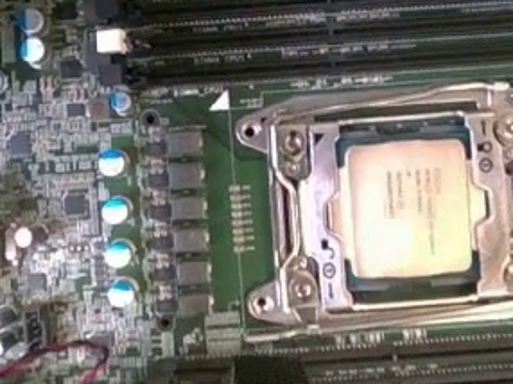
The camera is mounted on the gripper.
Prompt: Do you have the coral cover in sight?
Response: no

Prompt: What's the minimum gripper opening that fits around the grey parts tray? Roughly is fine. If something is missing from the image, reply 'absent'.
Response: absent

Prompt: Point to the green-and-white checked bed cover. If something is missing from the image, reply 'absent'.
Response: absent

